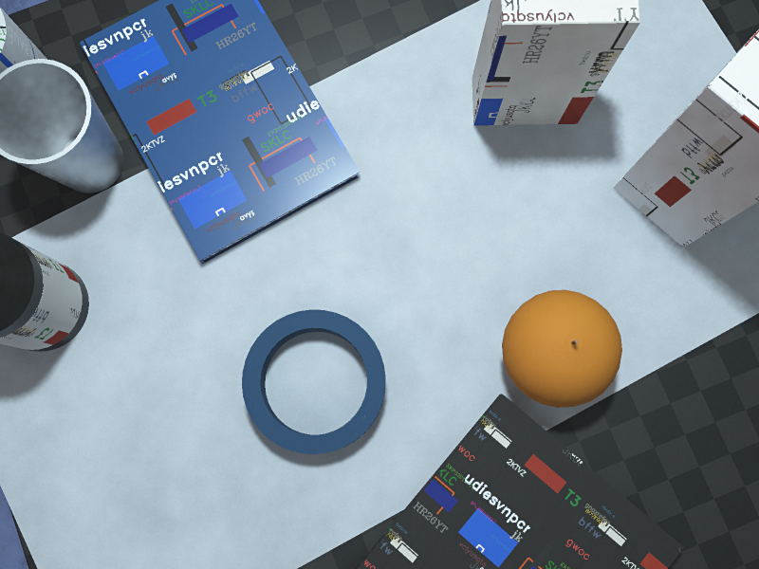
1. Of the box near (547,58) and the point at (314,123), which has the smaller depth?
box near (547,58)
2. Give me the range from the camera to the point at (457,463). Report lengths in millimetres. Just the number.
601
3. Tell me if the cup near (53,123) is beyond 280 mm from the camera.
Yes
